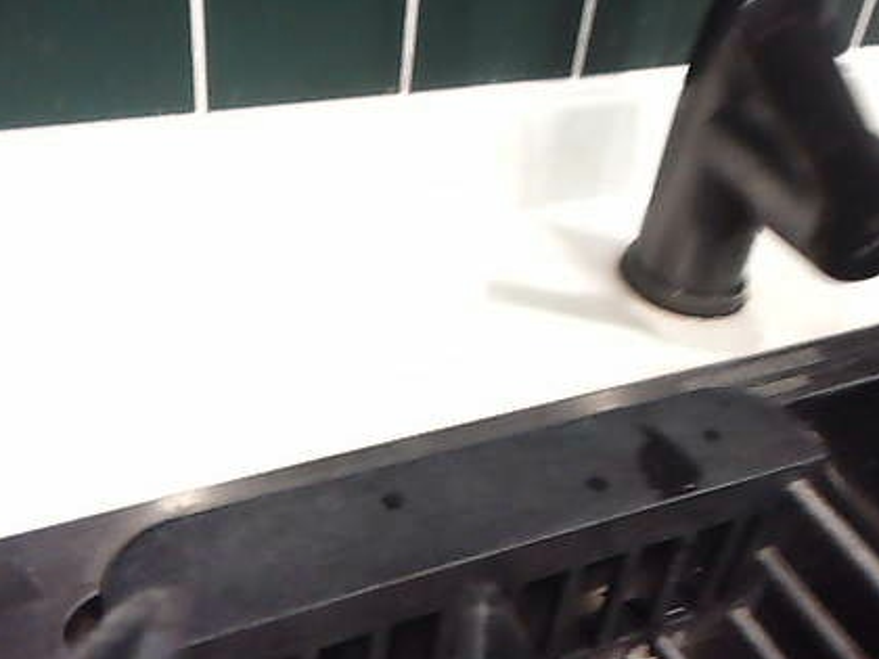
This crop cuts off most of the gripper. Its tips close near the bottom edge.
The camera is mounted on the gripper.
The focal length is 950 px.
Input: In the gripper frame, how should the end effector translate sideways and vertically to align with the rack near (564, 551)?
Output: right: 49 mm, down: 119 mm
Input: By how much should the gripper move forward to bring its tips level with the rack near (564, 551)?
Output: 123 mm
